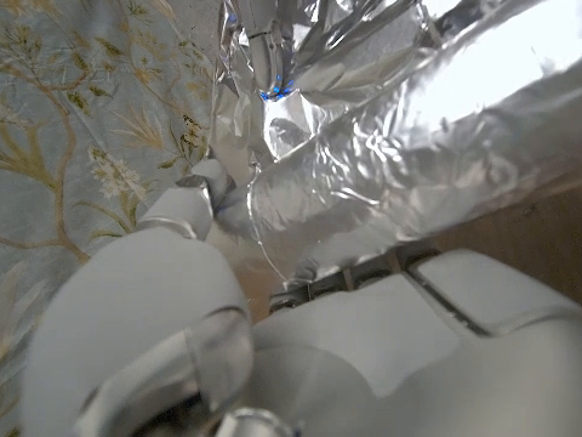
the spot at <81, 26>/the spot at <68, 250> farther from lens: The spot at <81, 26>
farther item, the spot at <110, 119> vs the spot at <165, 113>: The spot at <165, 113>
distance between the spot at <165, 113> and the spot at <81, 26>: 7.6 inches
